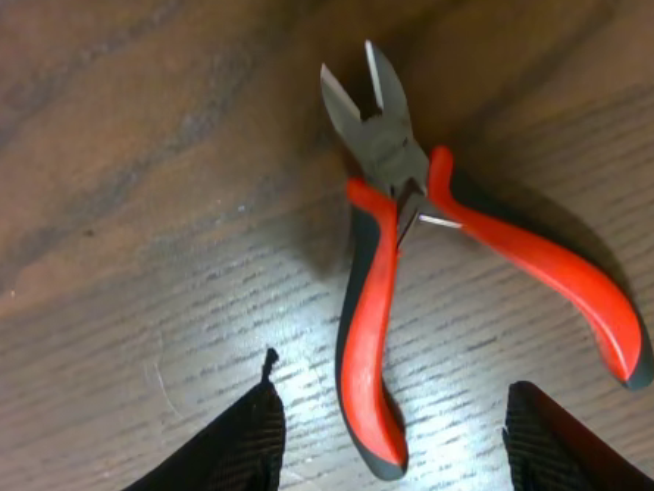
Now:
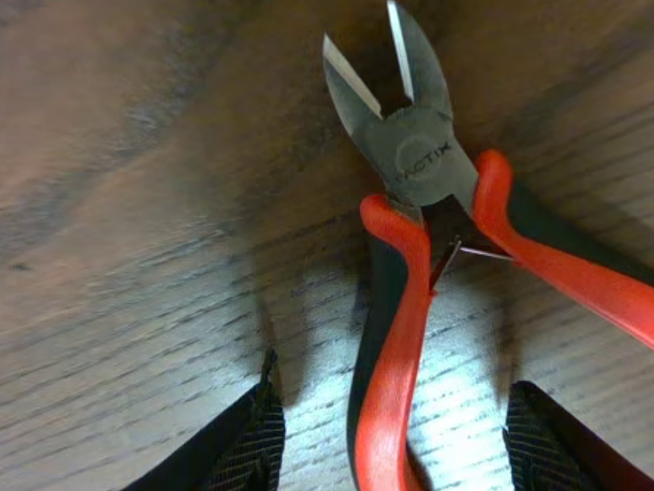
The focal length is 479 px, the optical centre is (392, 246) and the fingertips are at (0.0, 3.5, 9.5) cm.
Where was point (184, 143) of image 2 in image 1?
[219, 141]
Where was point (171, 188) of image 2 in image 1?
[208, 174]
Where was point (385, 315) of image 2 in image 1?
[363, 271]
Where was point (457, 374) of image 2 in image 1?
[421, 323]
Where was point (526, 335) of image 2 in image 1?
[474, 291]
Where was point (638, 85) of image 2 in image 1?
[547, 103]
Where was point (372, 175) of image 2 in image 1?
[355, 163]
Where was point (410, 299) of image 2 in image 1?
[381, 256]
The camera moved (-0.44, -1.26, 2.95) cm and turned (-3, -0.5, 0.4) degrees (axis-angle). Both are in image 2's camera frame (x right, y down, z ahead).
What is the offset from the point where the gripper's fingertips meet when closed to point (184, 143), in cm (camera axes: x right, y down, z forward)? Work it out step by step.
Same point in image 1: (219, 141)
Lens distortion: small
Corrected for the turn = (219, 141) rotated by (3, 0.5, -0.4) degrees = (221, 116)
Parallax in x = 221 - 184 = 37 px
Pixels from centre = 221 - 392 = -171 px
Depth = (focal length * move right - pixels from centre * move ahead) / parallax = (479 * (-0.44) - (-171) * 2.95) / 37 = (-210.76 - (-504.45)) / 37 = 293.69 / 37 = 7.9 cm
Right of the camera = (x - centre x) * depth / focal length = (184 - 392) * 7.9 / 479 = -3.4 cm
Down from the camera = (y - centre y) * depth / focal length = (143 - 246) * 7.9 / 479 = -1.7 cm
From the fingertips = (right, down, depth) - fingertips = (-3.4, -1.7, 7.9) - (0.0, 3.5, 9.5) = (-3.4, -5.2, -1.6) cm
Between the fingers? no
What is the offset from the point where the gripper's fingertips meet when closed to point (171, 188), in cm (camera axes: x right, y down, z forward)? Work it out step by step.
Same point in image 1: (208, 174)
Lens distortion: small
Corrected for the turn = (208, 174) rotated by (3, 0.5, -0.4) degrees = (211, 150)
Parallax in x = 211 - 171 = 40 px
Pixels from centre = 211 - 392 = -181 px
Depth = (focal length * move right - pixels from centre * move ahead) / parallax = (479 * (-0.44) - (-181) * 2.95) / 40 = (-210.76 - (-533.95)) / 40 = 323.19 / 40 = 8.1 cm
Right of the camera = (x - centre x) * depth / focal length = (171 - 392) * 8.1 / 479 = -3.7 cm
Down from the camera = (y - centre y) * depth / focal length = (188 - 246) * 8.1 / 479 = -1.0 cm
From the fingertips = (right, down, depth) - fingertips = (-3.7, -1.0, 8.1) - (0.0, 3.5, 9.5) = (-3.7, -4.5, -1.4) cm
Between the fingers? no
